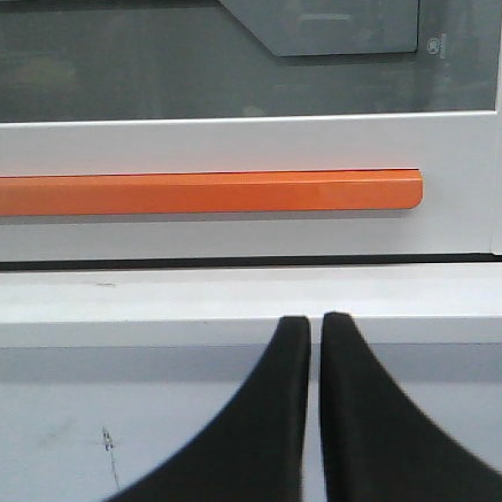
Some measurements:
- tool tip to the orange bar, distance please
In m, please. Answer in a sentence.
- Right now, the orange bar is 0.273 meters from the gripper tips.
